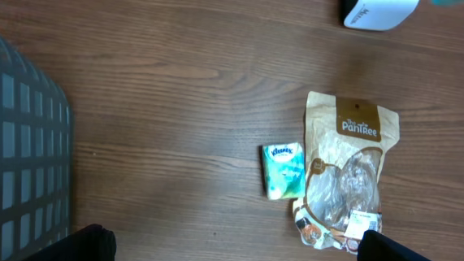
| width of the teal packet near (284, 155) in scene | 0.054 m |
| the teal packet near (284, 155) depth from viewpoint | 0.360 m |
